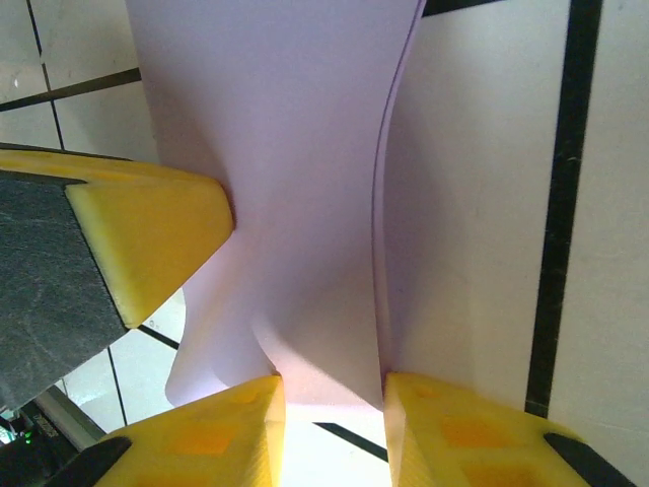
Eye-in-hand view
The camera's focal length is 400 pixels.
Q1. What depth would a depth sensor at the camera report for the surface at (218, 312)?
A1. ~13.4 cm

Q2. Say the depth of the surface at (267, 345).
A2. ~12.2 cm

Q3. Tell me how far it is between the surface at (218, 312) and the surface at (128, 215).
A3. ~5.5 cm

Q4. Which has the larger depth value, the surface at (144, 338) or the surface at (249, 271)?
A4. the surface at (144, 338)

